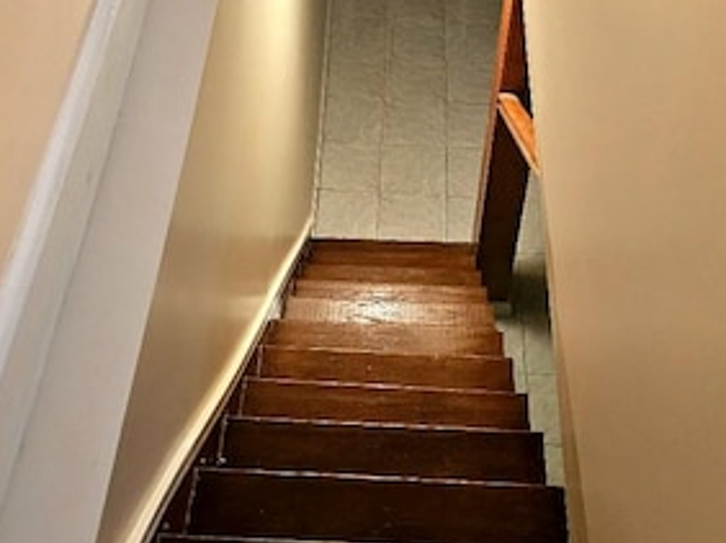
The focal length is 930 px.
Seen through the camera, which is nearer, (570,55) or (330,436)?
(570,55)

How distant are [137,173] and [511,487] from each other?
1.00m

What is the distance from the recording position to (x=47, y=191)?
1.07 m

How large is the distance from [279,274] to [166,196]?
5.89ft

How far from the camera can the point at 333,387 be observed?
243 cm

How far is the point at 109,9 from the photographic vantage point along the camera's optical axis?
1246mm

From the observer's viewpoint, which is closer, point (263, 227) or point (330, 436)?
point (330, 436)

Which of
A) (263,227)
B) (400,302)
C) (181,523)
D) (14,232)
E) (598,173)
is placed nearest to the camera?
(14,232)

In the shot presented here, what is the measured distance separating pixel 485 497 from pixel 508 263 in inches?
73.5

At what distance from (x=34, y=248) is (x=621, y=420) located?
0.78 m

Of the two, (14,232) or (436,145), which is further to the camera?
(436,145)

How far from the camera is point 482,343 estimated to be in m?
3.12

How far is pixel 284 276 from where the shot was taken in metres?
3.26

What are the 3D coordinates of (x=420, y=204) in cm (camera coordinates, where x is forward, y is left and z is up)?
(431, -27, 32)

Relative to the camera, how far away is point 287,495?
1840 mm

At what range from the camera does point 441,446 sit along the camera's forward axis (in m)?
2.11

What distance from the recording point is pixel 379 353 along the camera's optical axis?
2917mm

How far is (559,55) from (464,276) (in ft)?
6.58

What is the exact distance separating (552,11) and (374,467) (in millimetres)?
1033

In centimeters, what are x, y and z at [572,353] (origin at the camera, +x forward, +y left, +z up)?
(165, -37, -14)

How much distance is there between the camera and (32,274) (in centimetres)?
105

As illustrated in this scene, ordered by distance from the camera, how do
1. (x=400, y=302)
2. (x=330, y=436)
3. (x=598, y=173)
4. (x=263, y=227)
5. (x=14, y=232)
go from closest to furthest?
(x=14, y=232) → (x=598, y=173) → (x=330, y=436) → (x=263, y=227) → (x=400, y=302)

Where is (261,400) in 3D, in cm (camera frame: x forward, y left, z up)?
(239, 26, -32)
